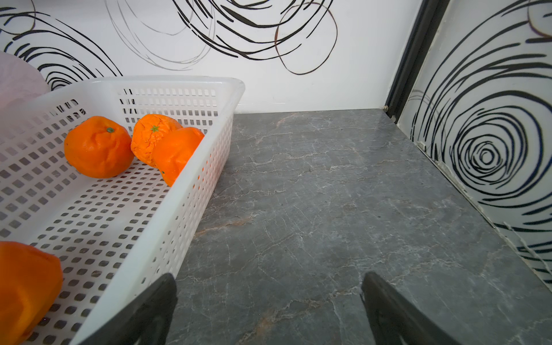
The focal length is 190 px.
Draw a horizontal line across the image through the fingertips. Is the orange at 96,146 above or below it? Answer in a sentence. The orange at 96,146 appears above the fingertips in the image.
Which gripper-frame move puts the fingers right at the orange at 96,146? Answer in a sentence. Head 220 mm to the left, 6 mm up and 165 mm forward.
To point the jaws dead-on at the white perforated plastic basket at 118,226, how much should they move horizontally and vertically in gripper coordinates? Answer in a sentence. To line the gripper up with the white perforated plastic basket at 118,226 in its own frame, it should move 186 mm to the left and 72 mm down.
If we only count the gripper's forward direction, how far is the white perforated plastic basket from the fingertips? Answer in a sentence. I'd say 117 mm.
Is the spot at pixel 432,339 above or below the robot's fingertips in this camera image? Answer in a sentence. The spot at pixel 432,339 appears below the robot's fingertips in the camera image.
